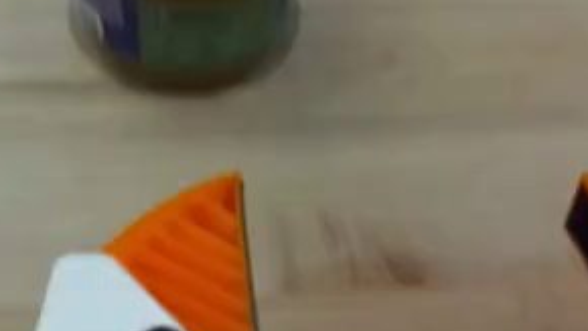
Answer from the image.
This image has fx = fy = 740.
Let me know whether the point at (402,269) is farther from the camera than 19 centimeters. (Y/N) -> Y
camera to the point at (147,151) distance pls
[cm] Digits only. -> 34.6
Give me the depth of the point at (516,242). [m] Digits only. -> 0.373
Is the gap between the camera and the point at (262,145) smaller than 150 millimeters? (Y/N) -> N
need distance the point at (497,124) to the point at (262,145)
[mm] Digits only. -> 112
